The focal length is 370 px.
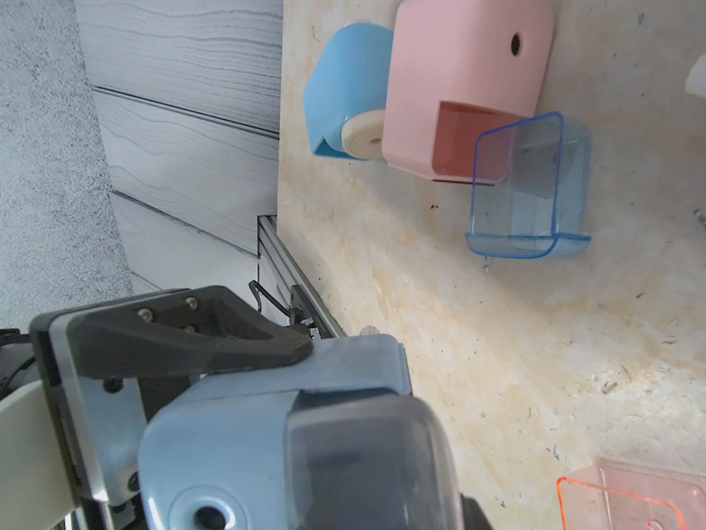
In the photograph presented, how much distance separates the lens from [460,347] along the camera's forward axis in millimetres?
245

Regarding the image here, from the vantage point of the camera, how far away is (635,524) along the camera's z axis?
143 millimetres

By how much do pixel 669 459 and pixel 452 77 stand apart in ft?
0.574

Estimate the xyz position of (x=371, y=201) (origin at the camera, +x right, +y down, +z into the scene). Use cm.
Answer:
(1.8, -5.2, 33.9)

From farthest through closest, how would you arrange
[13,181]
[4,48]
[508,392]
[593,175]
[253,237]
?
[253,237]
[13,181]
[4,48]
[508,392]
[593,175]

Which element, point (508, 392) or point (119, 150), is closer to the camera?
point (508, 392)

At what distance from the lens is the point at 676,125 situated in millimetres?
128

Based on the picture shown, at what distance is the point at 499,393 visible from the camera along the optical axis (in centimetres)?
21.4

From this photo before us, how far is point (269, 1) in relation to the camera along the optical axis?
21.55 inches

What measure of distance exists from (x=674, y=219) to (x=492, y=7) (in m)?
0.105

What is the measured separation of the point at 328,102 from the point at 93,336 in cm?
19.9

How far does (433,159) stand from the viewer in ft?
0.586

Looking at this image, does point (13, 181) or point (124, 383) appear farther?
point (13, 181)

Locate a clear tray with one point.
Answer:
(372, 478)

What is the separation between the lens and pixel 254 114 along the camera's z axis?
613 millimetres

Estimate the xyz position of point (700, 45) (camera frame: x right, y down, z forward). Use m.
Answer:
(0.122, -0.072, 0.121)

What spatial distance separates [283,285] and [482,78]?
426 millimetres

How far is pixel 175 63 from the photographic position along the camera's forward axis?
0.559m
